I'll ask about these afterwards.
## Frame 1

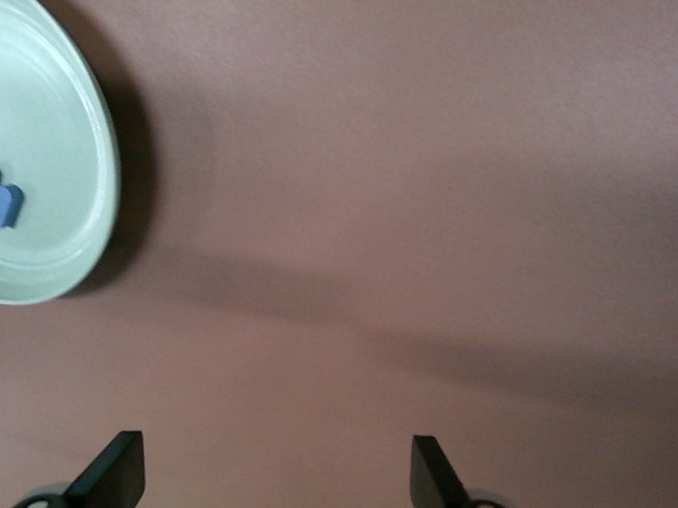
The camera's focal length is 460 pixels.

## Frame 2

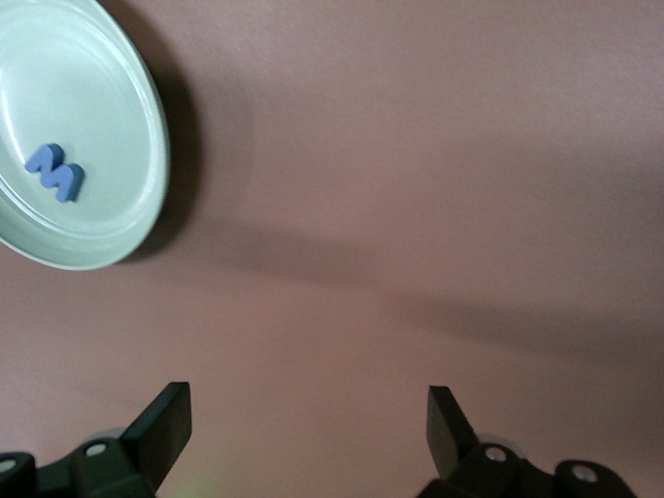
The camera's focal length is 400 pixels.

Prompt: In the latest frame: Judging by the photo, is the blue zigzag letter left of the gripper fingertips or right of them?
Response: Left.

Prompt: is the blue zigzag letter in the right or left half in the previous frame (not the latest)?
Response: Left.

